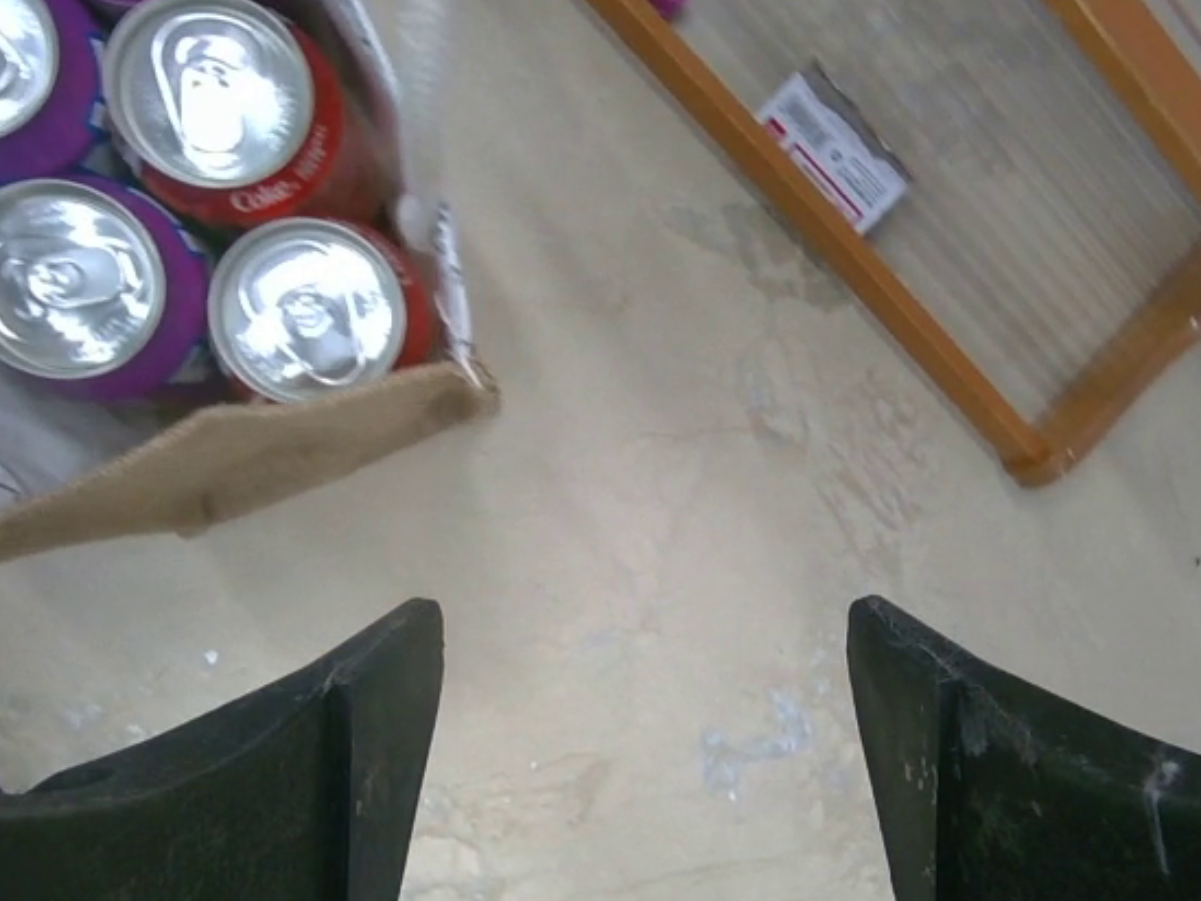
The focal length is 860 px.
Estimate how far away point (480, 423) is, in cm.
37.1
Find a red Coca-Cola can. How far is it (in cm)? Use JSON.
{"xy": [235, 121], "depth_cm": 24.0}
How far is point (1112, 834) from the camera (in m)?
0.064
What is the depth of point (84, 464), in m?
0.260
